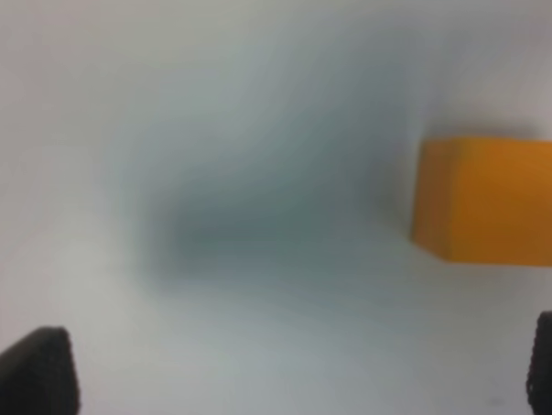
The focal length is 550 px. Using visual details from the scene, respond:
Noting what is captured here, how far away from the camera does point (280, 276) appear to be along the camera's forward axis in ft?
0.698

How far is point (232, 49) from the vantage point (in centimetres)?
20.6

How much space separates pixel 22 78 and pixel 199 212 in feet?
0.265

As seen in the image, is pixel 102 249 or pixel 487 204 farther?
pixel 102 249

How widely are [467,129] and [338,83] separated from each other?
0.052 m

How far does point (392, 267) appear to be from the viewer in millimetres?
214

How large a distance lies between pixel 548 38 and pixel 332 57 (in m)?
0.082

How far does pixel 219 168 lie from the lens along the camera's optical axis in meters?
0.209

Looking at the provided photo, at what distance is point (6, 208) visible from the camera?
0.207 metres

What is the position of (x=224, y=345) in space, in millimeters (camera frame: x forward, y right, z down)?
(214, -20, 54)

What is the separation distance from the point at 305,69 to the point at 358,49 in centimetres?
2.1

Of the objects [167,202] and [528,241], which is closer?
[528,241]

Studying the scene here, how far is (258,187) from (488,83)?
9.5 cm

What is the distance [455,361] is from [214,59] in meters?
0.149

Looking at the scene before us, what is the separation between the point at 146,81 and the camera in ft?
0.675

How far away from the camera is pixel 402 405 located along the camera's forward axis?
0.717 feet

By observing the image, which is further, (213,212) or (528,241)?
(213,212)

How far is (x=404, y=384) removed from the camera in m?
0.218

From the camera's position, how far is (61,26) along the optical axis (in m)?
0.203

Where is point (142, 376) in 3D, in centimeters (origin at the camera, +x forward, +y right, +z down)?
(21.3, -5.1, 6.5)

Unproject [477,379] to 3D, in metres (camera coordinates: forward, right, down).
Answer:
(0.219, 0.079, 0.068)
